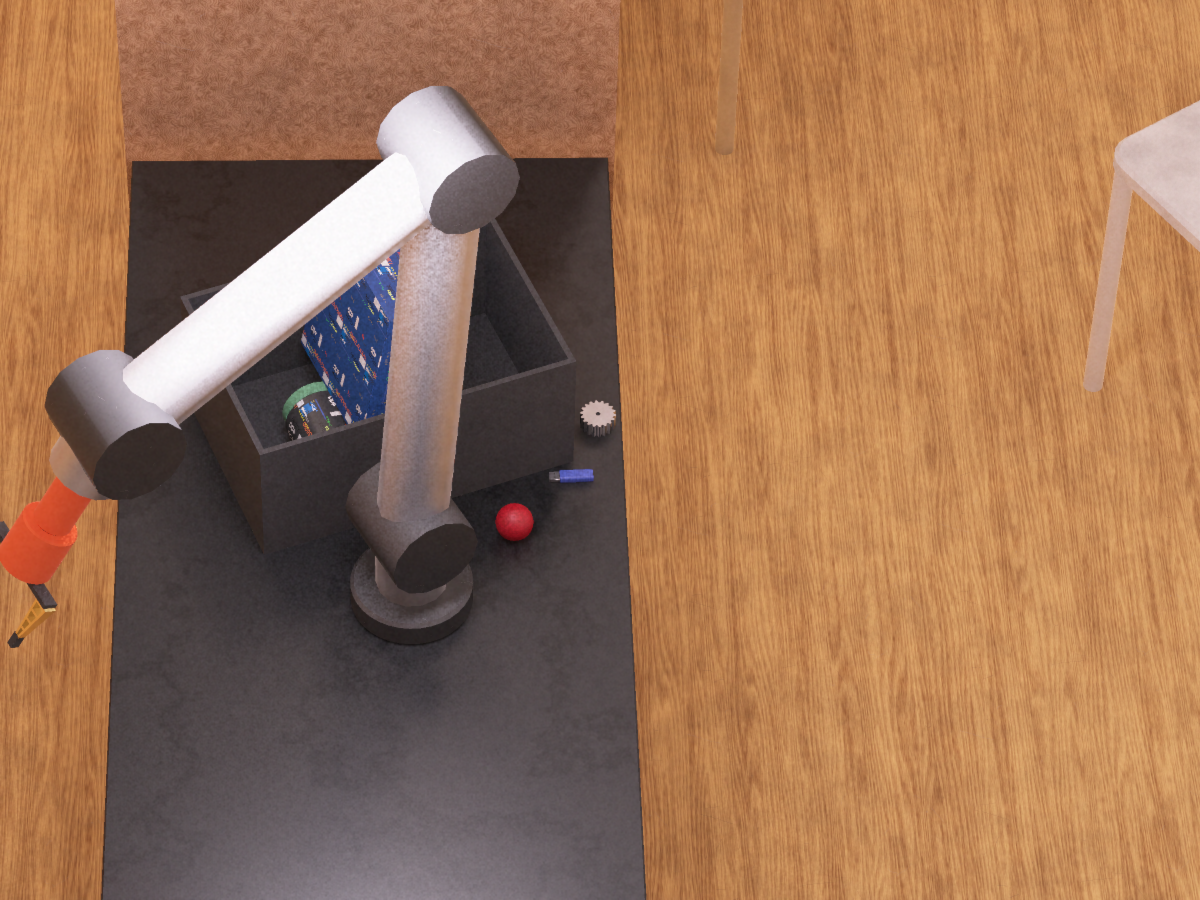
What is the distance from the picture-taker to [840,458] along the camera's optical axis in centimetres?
664.5

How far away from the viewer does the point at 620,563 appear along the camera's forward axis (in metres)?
5.395

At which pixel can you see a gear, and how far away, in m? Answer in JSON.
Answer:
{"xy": [597, 419], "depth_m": 5.516}

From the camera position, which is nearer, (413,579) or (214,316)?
(214,316)

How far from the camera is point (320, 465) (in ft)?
17.448

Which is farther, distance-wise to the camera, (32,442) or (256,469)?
(32,442)

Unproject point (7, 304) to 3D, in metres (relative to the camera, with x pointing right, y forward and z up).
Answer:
(-0.846, 6.801, 0.208)

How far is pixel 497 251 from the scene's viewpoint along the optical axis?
5.519m

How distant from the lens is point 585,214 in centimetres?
576.2

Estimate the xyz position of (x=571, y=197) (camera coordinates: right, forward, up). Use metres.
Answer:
(-0.035, 5.780, 0.306)

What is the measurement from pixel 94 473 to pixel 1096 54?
2.803 m

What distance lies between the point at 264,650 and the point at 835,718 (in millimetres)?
1252

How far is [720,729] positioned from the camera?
20.733ft

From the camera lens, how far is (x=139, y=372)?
189.09 inches

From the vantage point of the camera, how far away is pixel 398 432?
5108 mm

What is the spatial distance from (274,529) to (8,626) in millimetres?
1136

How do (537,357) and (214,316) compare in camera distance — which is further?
(537,357)

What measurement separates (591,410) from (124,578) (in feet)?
1.910
